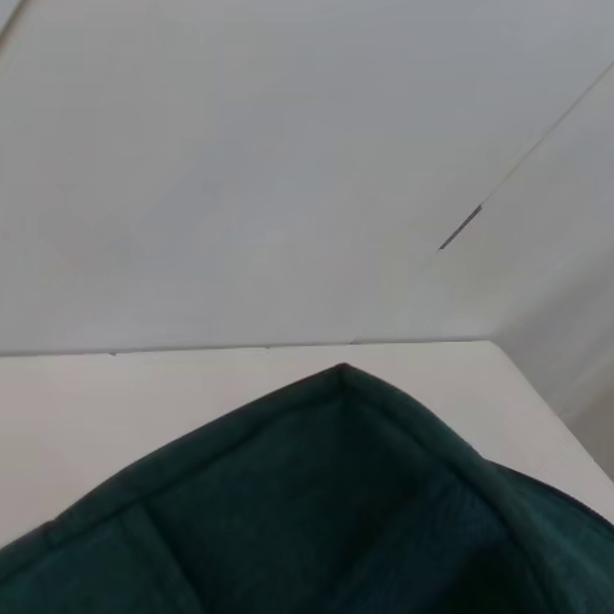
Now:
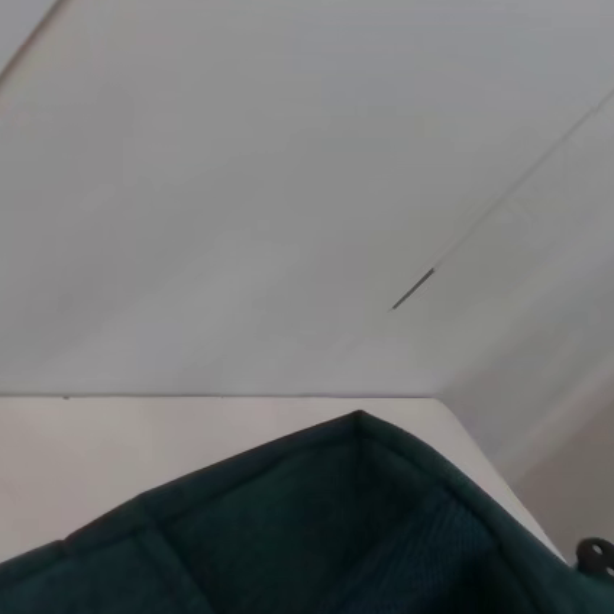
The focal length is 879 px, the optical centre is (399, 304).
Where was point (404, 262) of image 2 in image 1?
[451, 200]
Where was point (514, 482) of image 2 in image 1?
[571, 421]
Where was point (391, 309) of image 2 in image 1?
[439, 250]
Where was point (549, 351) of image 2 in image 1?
[604, 287]
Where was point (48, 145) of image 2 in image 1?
[68, 89]
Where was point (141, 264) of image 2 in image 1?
[176, 213]
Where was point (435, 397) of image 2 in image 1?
[488, 339]
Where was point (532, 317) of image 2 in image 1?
[586, 253]
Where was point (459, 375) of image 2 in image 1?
[512, 316]
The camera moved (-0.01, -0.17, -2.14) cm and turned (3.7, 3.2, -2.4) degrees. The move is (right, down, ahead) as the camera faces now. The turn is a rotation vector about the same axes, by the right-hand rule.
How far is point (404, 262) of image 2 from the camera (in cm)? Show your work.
In image 1: (451, 200)
Lens distortion: small
With the camera's turn undone = (451, 200) rotated by (-3.7, -3.2, 2.4) degrees = (405, 259)
Parallax in y = 259 − 262 = -3 px, too small to triangulate
Estimated depth ≈ 59.9 cm
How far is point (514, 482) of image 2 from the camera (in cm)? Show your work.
In image 1: (571, 421)
Lens distortion: small
With the camera's turn undone = (571, 421) rotated by (-3.7, -3.2, 2.4) degrees = (516, 484)
Parallax in x = 516 − 514 = 2 px, too small to triangulate
Estimated depth ≈ 168.6 cm
